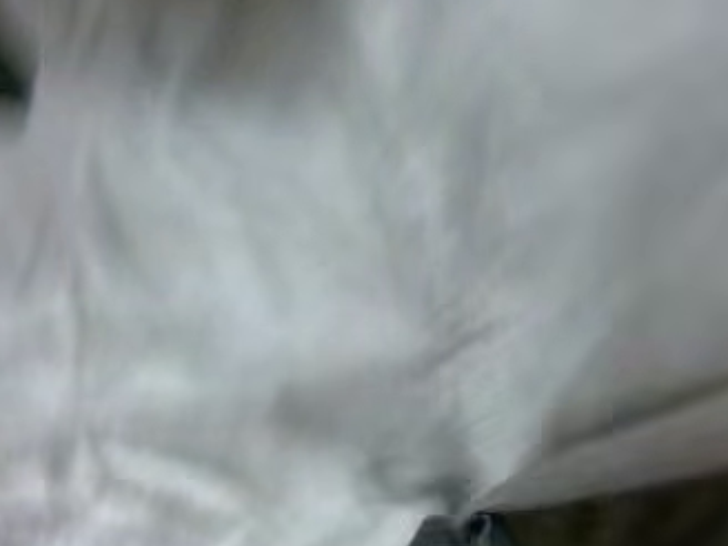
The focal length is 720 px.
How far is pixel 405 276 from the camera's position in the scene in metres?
0.228

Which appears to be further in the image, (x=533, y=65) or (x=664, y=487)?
(x=533, y=65)

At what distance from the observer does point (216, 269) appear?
250mm

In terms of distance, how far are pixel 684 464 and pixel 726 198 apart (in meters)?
0.080

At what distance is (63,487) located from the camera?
9.72 inches

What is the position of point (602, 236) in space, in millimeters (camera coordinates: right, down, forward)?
(73, -11, 212)

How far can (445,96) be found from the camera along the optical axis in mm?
239

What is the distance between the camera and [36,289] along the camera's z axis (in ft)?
0.884

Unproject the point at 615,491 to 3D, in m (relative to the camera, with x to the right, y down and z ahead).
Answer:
(0.071, 0.061, 0.192)

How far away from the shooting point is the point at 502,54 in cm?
23.7

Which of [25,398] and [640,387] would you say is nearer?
[640,387]

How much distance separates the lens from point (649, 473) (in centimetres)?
19.0

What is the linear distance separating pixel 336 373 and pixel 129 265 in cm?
8.5

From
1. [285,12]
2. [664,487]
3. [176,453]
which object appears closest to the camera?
[664,487]

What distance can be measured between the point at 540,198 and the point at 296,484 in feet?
0.381

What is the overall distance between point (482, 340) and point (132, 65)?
0.548 feet

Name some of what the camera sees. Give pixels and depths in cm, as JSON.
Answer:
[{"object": "grey cloth", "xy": [203, 291], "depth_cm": 24.9}]

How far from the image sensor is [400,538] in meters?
0.209
